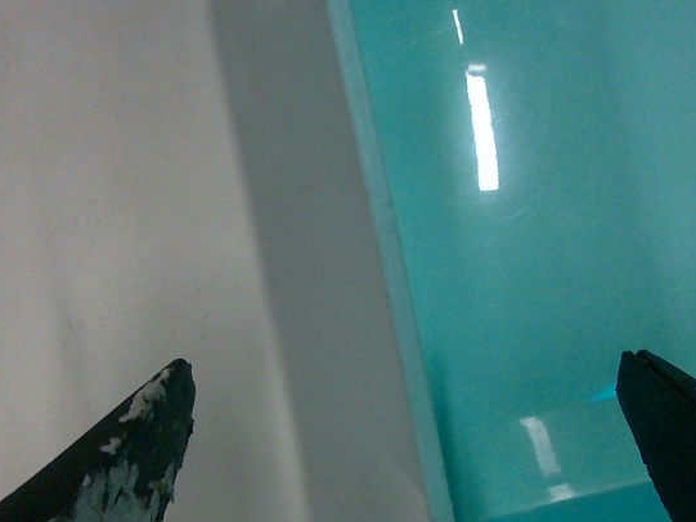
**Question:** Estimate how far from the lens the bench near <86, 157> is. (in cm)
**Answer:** approximately 18.4 cm

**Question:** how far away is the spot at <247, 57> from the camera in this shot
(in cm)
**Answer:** approximately 18.5 cm

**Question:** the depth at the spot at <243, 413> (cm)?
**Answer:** approximately 18.9 cm

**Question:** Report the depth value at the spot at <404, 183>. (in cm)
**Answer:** approximately 18.5 cm

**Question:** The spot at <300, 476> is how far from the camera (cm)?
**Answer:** approximately 19.0 cm

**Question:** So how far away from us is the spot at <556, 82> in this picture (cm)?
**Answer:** approximately 19.0 cm

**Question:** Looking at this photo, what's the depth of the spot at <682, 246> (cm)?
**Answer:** approximately 19.2 cm

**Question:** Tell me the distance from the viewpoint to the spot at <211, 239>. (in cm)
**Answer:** approximately 18.6 cm

